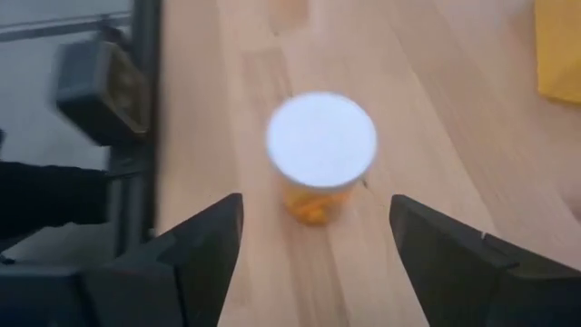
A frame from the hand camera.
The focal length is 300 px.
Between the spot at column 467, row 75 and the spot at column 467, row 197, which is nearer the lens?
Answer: the spot at column 467, row 197
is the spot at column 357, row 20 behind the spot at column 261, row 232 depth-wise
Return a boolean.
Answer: true
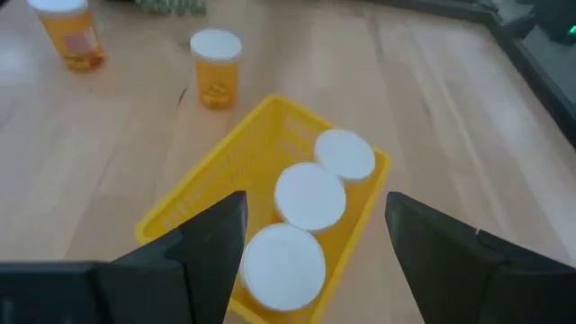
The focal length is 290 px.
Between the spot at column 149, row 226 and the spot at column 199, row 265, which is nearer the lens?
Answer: the spot at column 199, row 265
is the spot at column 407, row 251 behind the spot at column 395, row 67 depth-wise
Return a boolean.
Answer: false
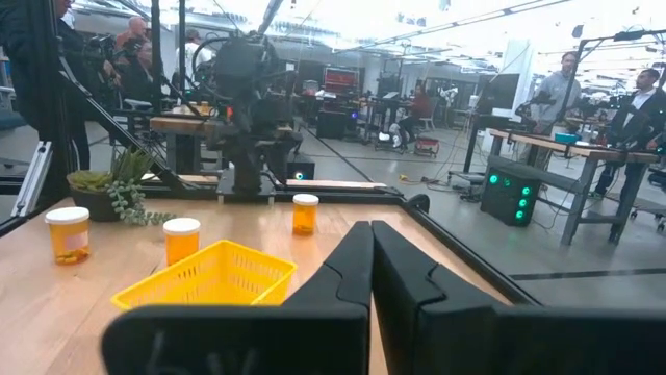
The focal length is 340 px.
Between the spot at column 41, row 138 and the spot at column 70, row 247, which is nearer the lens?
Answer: the spot at column 70, row 247
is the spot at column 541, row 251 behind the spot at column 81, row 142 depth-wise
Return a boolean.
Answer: true
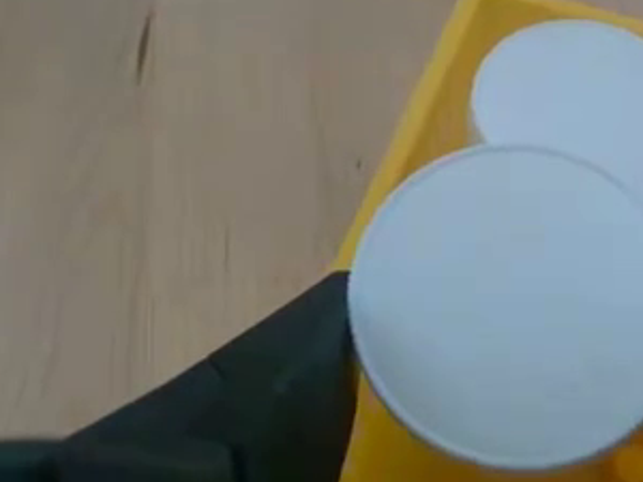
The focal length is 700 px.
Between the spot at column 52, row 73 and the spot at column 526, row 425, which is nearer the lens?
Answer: the spot at column 526, row 425
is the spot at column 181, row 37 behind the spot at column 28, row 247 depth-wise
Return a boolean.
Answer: true
